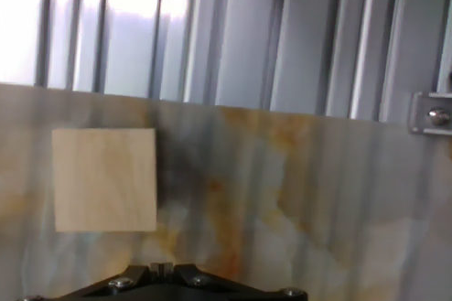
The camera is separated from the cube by 0.24 metres.
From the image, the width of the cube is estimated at 0.06 metres.
